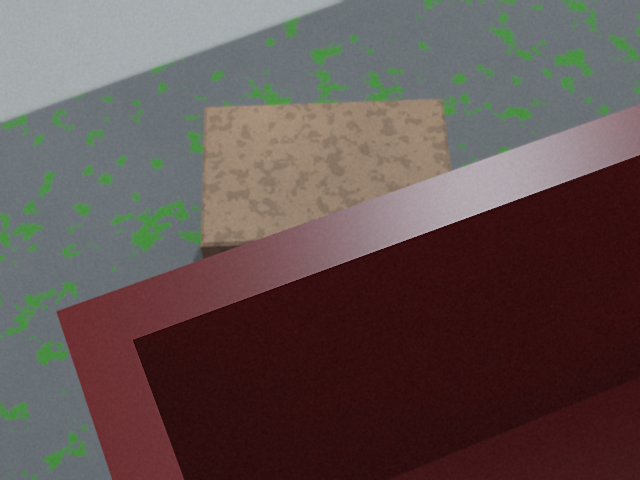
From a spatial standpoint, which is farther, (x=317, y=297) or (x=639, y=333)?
(x=639, y=333)

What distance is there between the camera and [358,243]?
0.661 ft

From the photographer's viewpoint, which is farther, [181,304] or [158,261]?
[158,261]

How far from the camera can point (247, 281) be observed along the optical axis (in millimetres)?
198

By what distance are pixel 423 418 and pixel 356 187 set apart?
0.209 feet

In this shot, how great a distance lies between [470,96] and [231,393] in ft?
0.59

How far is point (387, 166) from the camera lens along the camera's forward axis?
0.30 meters

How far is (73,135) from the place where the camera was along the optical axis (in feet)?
1.21

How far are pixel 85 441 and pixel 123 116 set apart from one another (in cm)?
11.2

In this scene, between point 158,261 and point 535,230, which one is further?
point 158,261

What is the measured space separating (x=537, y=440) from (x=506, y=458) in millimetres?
10

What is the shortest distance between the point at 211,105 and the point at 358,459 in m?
0.14

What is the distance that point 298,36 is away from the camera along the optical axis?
38.9 cm

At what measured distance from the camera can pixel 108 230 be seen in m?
0.35

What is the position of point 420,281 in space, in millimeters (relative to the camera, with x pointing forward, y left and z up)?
(217, -19, -8)

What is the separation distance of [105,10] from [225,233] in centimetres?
143.7

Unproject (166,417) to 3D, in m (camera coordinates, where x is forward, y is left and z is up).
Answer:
(0.220, 0.029, -0.034)

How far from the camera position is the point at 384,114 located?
0.31 metres

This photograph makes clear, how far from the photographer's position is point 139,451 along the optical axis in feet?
0.59

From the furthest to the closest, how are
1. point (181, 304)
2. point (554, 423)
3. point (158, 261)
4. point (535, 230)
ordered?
point (158, 261), point (554, 423), point (535, 230), point (181, 304)

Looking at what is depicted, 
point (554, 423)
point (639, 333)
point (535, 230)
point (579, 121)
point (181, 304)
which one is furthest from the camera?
point (579, 121)

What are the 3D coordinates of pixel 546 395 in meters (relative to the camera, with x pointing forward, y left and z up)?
(0.297, -0.059, -0.040)

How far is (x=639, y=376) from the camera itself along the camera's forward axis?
314 millimetres
